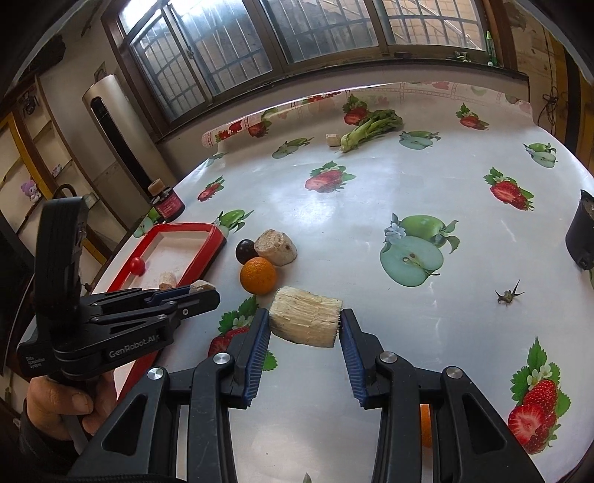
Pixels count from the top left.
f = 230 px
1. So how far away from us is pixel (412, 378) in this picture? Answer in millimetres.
66
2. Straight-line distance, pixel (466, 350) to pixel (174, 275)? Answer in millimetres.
335
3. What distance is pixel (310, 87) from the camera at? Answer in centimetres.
102.7
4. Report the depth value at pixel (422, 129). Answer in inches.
14.1
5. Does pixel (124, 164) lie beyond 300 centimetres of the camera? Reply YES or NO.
NO
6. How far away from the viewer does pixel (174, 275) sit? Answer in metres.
0.276
